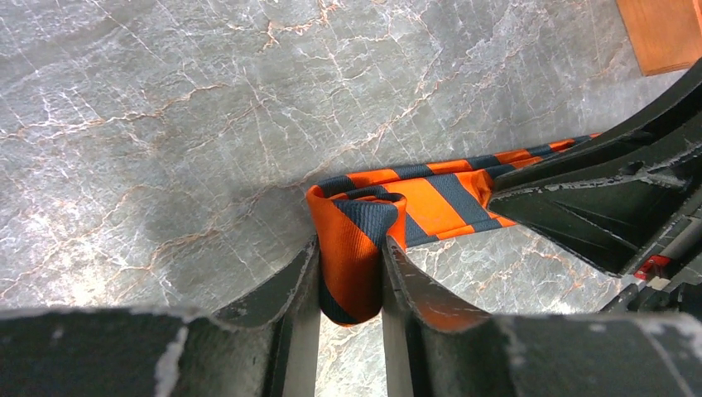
**Robot, is the wooden block under 30 centimeters from your finger tips?**
no

